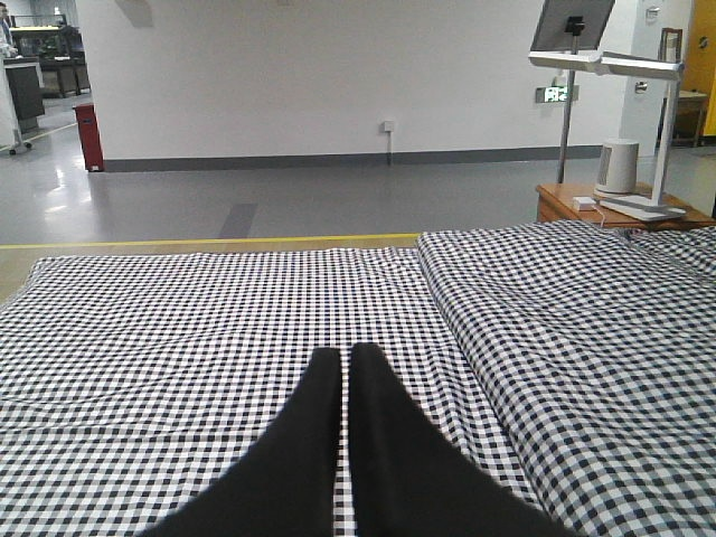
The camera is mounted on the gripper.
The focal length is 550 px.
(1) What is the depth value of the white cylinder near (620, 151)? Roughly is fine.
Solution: 181 centimetres
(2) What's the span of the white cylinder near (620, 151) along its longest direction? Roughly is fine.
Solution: 18 centimetres
